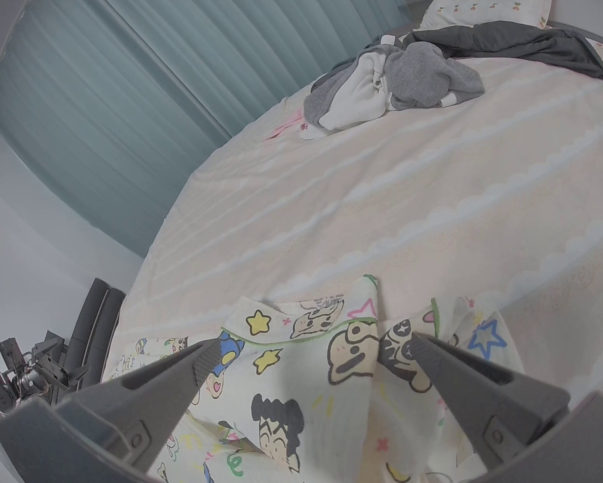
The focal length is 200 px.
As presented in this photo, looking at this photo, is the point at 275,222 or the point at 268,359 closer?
the point at 268,359

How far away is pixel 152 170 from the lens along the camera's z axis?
1.361 m

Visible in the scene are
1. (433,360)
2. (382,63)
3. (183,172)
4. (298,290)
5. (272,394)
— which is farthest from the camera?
(183,172)

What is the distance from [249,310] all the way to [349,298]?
9.6 cm

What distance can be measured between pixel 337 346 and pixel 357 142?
28.0 centimetres

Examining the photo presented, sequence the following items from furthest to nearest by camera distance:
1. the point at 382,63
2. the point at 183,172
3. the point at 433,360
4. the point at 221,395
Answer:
the point at 183,172, the point at 382,63, the point at 221,395, the point at 433,360

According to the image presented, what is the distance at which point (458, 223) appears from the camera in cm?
13.4

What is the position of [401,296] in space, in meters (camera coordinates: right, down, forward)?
(0.072, 0.040, 0.134)

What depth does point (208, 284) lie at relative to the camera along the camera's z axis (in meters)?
0.297

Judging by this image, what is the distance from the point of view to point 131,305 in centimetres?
52.4

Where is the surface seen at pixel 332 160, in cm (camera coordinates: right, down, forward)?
(4.7, -12.3, 29.0)

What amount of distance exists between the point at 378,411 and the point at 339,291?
3.90 inches

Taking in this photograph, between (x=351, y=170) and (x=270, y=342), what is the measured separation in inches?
8.49

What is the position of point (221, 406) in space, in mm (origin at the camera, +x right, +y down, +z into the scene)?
(-66, 133, 129)

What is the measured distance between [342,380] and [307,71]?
5.004 ft

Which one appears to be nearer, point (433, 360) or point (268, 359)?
point (433, 360)

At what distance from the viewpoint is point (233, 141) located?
1.015 metres

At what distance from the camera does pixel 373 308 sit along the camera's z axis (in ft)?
0.390

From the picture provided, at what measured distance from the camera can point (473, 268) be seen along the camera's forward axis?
4.44 inches

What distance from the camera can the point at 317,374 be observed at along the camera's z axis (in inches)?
4.10

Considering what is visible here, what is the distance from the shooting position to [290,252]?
0.230 meters

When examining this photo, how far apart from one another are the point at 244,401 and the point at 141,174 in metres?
1.897

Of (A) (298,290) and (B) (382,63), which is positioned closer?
(A) (298,290)
